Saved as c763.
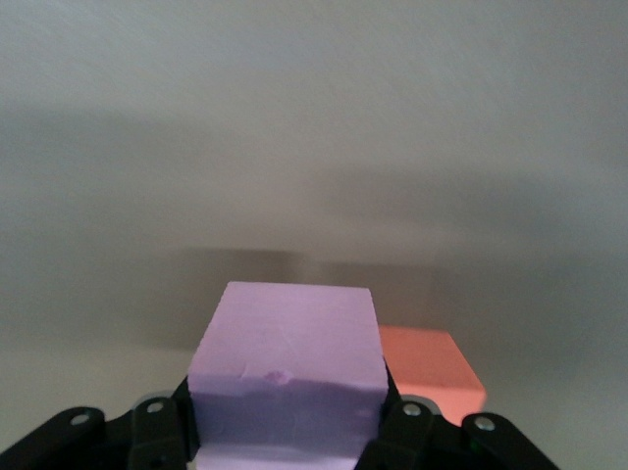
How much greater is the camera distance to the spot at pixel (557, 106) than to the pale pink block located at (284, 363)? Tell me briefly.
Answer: About 9.2 centimeters.
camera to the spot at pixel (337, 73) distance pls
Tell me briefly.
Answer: Close to 20.1 centimeters.
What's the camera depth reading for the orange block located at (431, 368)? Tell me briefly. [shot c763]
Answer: 20.6 centimeters, roughly.
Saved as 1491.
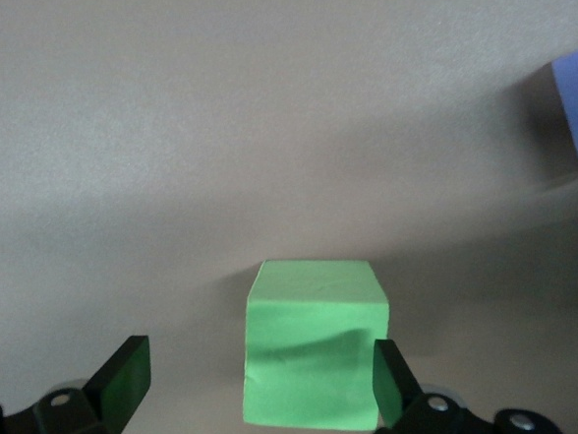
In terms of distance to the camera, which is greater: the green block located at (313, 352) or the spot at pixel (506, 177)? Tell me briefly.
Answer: Farther: the spot at pixel (506, 177)
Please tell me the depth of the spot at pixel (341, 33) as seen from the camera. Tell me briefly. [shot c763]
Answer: Depth: 19.5 centimeters.
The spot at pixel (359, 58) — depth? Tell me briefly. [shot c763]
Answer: About 19.9 centimeters.
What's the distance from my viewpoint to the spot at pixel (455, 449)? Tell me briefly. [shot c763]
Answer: Approximately 10.4 centimeters.
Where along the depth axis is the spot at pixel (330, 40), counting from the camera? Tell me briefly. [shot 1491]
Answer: It's about 19.2 centimeters away.
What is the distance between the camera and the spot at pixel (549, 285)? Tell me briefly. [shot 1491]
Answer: Estimated at 21.1 centimeters.
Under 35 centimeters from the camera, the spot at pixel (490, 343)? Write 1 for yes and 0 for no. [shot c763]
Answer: 1
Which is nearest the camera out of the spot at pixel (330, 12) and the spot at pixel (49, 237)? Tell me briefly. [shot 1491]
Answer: Going with the spot at pixel (330, 12).
